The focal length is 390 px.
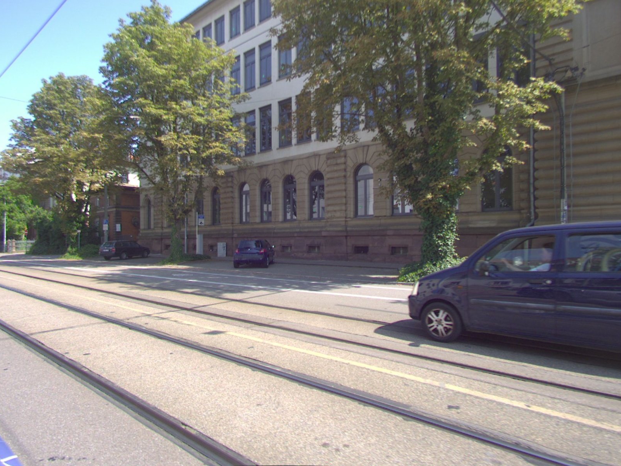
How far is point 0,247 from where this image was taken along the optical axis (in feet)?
164

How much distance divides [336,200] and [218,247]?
34.9 ft

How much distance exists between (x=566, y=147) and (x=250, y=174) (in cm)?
1850

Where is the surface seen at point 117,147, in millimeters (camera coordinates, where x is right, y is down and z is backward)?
(-11027, -4756, -21405)

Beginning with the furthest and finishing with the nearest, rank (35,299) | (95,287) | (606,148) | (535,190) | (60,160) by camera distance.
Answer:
(60,160) > (535,190) > (606,148) > (95,287) > (35,299)

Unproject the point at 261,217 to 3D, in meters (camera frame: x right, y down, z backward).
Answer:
(-3.44, -1.08, -26.95)

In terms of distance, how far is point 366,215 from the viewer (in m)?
21.8

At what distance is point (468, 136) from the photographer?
1198 cm

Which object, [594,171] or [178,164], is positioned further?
[178,164]

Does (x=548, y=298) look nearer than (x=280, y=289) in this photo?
Yes

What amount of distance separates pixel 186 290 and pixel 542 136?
1477cm

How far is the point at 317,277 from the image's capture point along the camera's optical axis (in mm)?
14480

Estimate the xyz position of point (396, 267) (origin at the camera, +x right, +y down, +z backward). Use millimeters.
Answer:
(3827, 1528, -17771)

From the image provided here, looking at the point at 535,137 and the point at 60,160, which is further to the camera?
the point at 60,160

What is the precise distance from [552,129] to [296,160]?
13616 millimetres

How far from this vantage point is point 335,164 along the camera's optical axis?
2261 cm

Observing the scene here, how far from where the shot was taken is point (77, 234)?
32957 mm

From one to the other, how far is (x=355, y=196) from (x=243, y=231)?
30.4 feet

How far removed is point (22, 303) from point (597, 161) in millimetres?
18634

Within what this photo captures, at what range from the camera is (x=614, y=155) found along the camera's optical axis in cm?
1468

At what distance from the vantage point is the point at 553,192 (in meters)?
15.8

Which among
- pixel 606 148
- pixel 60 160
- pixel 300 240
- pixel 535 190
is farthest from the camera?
pixel 60 160

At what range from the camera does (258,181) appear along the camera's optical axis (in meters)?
26.9
